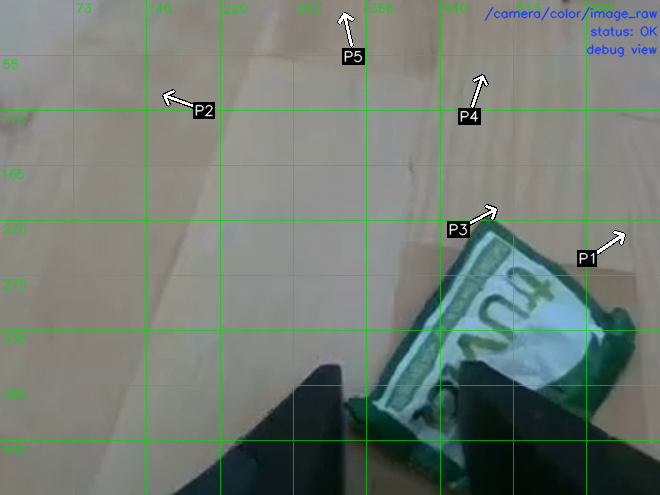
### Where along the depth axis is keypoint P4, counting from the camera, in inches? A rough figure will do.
4 inches

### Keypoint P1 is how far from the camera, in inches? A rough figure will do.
4 inches

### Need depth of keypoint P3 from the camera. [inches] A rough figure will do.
4 inches

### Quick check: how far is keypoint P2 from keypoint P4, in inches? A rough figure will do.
2 inches

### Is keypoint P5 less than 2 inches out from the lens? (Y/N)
N

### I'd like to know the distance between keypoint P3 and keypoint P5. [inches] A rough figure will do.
2 inches

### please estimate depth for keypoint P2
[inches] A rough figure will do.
4 inches

